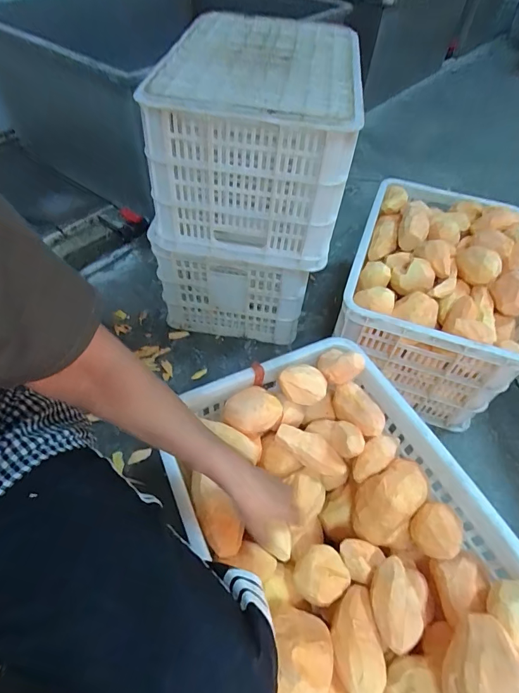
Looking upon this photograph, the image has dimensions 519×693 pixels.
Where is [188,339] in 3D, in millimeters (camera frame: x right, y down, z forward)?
(-182, -19, 994)

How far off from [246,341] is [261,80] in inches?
22.06

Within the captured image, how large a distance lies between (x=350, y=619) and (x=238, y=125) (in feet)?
2.246

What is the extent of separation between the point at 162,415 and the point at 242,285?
515 mm

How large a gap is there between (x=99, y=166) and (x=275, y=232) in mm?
907

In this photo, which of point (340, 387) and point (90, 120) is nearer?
point (340, 387)

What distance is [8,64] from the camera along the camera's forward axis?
4.051ft

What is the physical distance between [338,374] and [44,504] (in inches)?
17.04

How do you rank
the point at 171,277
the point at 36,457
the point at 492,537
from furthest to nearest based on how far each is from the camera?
the point at 171,277 > the point at 492,537 > the point at 36,457

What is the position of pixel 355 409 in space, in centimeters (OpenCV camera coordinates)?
(15.0, 9.8, 60.7)

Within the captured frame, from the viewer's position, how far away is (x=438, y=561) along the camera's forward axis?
1.727 feet

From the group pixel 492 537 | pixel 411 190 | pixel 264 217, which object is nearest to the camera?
pixel 492 537

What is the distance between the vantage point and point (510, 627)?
1.388 ft

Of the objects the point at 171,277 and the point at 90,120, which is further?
the point at 90,120

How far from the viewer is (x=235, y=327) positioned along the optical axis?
3.240ft

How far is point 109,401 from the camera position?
0.383 meters

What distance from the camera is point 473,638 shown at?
0.407m

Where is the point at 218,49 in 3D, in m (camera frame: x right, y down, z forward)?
(-0.082, -0.590, 0.760)

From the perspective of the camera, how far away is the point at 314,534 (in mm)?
628

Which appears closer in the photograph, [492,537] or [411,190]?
[492,537]

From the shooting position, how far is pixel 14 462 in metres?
0.344

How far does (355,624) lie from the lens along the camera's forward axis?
1.547 ft

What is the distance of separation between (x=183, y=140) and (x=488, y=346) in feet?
2.012
